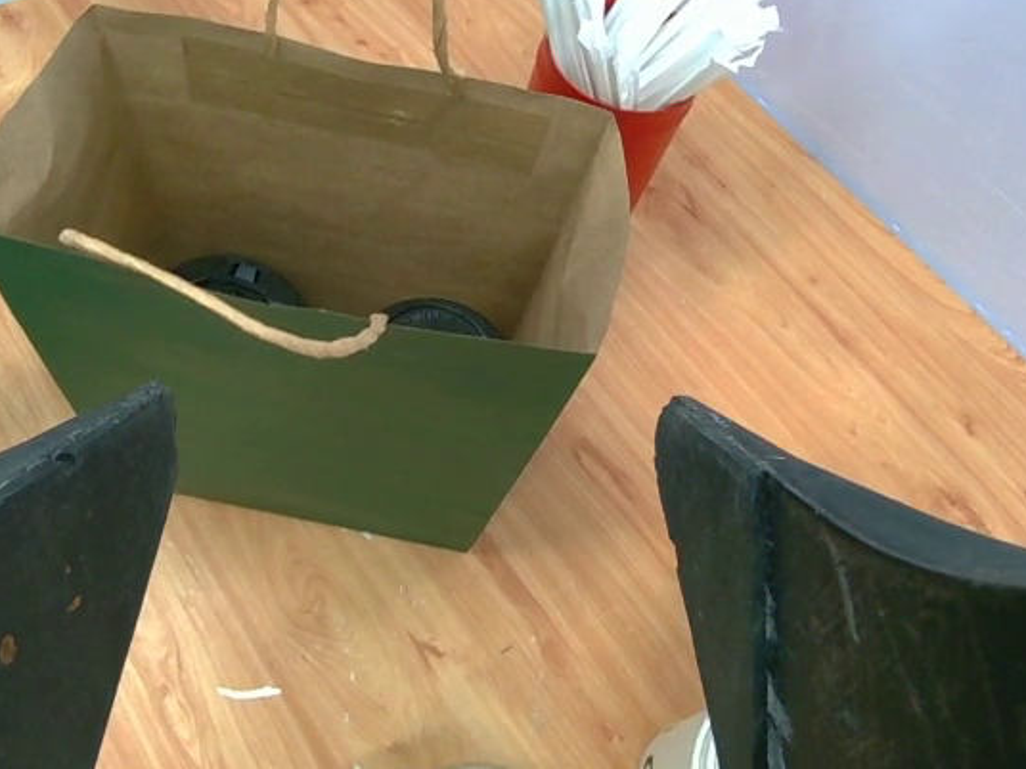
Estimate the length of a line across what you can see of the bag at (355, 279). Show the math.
Real size ≈ 24.7 cm
Edges: (138, 14), (517, 475)
Size in the image = √((517 − 138)² + (475 − 14)²) = 597 px
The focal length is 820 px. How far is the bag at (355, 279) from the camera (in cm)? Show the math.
Distance = focal length × real size ÷ size in the image = 820 × 24.7 ÷ 597 = 33.9 cm
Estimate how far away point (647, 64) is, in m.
0.527
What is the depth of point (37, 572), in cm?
9.9
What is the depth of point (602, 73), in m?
0.481
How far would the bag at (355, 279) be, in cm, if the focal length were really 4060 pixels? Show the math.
Distance = focal length × real size ÷ size in the image = 4060 × 24.7 ÷ 597 = 168.0 cm
